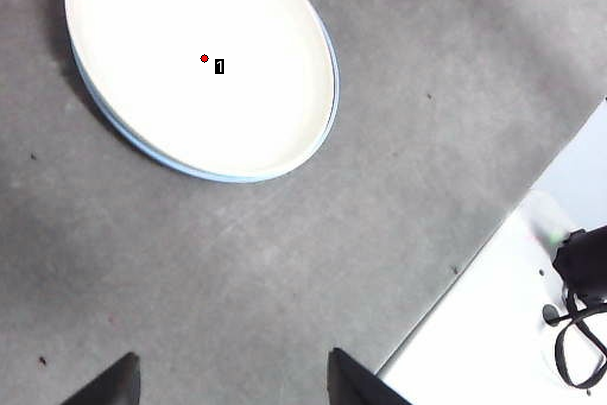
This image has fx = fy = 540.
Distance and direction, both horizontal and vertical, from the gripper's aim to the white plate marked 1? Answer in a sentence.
Before approaching the white plate marked 1, the arm must first move 2.4 cm left and 5.5 cm up.
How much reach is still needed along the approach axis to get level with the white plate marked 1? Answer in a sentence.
Looking down the gripper's axis, the fingertips are behind the white plate marked 1 by 31.7 cm.
